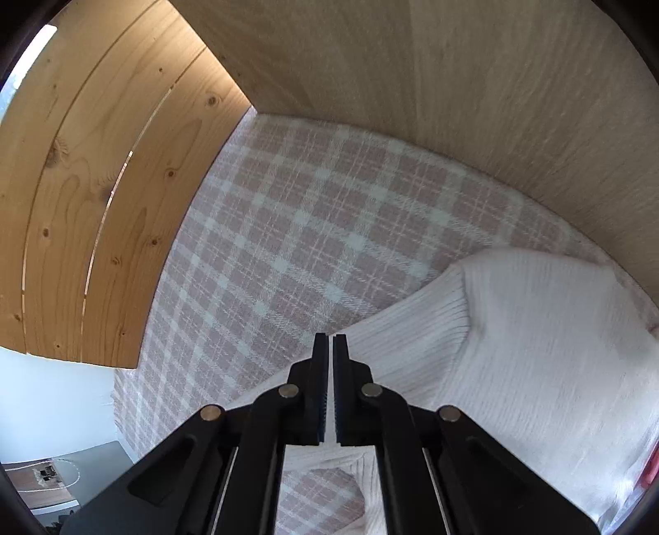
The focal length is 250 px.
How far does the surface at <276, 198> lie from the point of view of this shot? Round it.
Around 22 centimetres
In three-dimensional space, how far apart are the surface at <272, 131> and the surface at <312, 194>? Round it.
Around 10 centimetres
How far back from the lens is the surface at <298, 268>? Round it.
Around 21 centimetres
